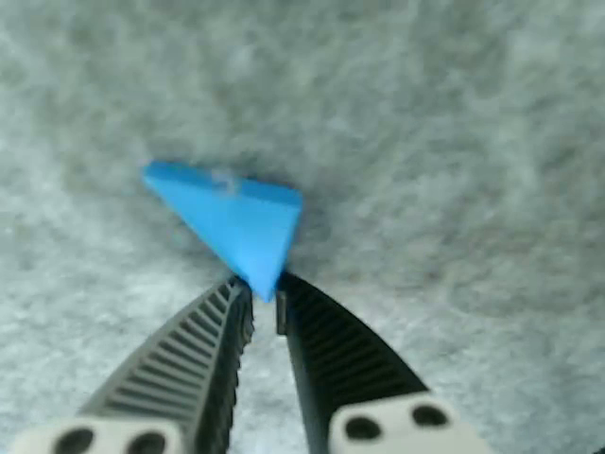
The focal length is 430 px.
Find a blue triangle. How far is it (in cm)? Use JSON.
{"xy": [232, 216], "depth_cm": 9.5}
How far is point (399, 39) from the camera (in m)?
0.082
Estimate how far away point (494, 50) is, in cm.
8.6
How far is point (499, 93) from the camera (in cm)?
9.1
